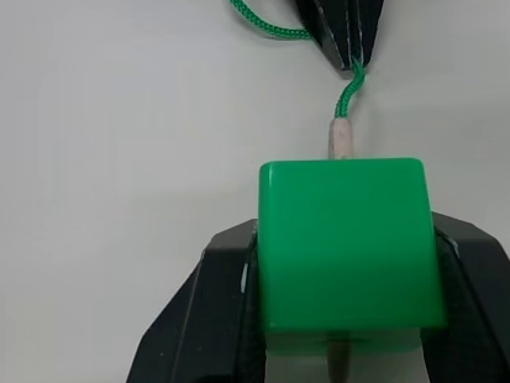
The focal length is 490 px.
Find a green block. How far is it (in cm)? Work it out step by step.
Pixel: (346, 241)
Opposite edges: (258, 259), (435, 252)
Span in the image = √((435 − 258)² + (259 − 252)²) = 177 px
Physical span ≈ 2.7 cm
Distance from the camera = focal length × physical span ÷ span in the image = 490 × 2.7 ÷ 177 = 7.5 cm
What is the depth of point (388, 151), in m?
0.113
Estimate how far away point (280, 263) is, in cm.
7.5
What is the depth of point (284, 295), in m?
0.074
